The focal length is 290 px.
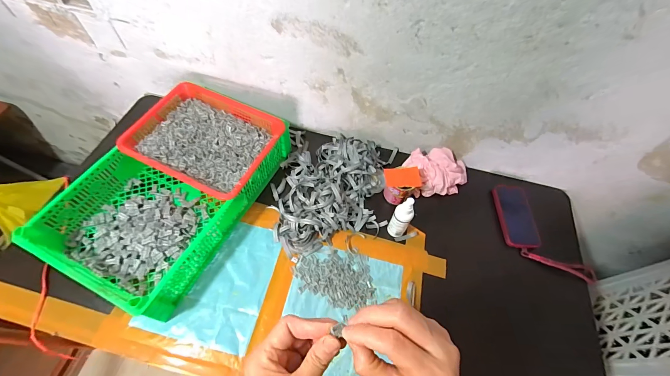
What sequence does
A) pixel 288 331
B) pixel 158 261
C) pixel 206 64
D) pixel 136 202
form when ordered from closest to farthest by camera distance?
1. pixel 288 331
2. pixel 158 261
3. pixel 136 202
4. pixel 206 64

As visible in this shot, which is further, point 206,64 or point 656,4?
point 206,64

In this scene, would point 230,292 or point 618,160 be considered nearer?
point 230,292

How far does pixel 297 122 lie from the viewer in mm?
793

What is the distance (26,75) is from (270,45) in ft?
2.890

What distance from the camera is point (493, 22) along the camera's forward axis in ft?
1.601

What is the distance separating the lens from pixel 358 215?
0.674m

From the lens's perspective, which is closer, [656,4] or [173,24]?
[656,4]

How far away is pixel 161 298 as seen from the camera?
511mm

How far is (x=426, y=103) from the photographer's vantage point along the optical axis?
0.652 meters

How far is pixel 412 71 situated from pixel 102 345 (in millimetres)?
775

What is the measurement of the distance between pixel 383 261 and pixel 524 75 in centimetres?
45.2

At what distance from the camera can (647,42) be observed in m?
0.457

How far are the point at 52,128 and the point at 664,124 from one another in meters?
1.922

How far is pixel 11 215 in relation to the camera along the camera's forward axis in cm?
84.8

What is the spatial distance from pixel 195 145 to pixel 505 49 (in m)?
0.663

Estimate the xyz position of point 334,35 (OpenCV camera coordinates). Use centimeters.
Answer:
(0.0, -29.8, 57.2)

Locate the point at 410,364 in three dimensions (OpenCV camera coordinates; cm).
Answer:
(5.6, 13.2, 21.9)

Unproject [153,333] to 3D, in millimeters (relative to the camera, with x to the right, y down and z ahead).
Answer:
(-327, 262, 527)

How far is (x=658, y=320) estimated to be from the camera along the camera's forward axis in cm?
66.8

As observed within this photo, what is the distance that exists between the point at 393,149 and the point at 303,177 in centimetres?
26.0

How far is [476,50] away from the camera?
1.739ft

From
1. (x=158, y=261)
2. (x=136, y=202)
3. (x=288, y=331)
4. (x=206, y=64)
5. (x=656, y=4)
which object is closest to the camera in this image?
(x=288, y=331)
